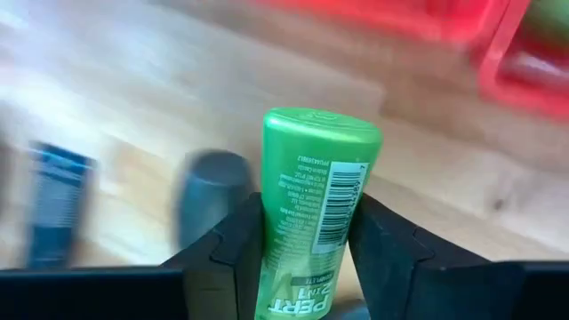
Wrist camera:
Q: I need to know which is nearer the camera, the surface at <243, 77> or the bright green bottle at <311, 204>.
A: The bright green bottle at <311, 204>.
Q: I need to know which is nearer the camera, the surface at <163, 244> or the surface at <508, 245>.
A: The surface at <508, 245>.
Q: I need to know which is nearer the camera, the surface at <37, 161> or the surface at <438, 50>.
A: The surface at <438, 50>.
Q: I need to know which is nearer the camera, the surface at <348, 42> or the surface at <150, 18>.
A: The surface at <348, 42>.
Q: Estimate how far the surface at <150, 18> lies from the bright green bottle at <311, 204> in the physical scene. [mm]
A: 157 millimetres.
